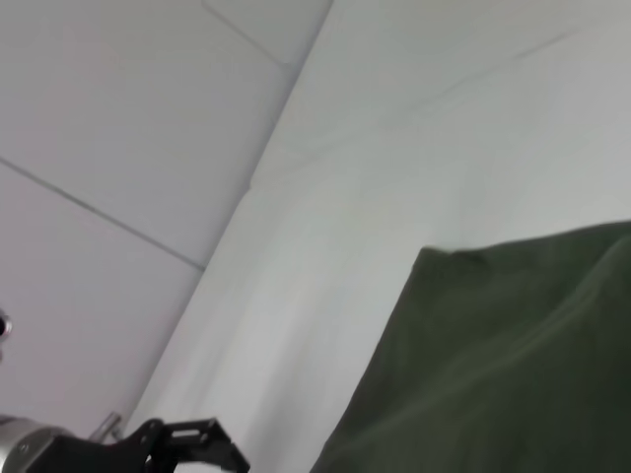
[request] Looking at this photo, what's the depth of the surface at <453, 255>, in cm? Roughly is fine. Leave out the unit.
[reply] 42
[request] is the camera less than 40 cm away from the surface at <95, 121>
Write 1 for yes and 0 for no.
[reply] 0
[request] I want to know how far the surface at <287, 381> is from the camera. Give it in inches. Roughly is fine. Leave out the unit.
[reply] 21
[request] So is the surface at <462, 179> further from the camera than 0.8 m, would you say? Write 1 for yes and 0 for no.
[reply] 0
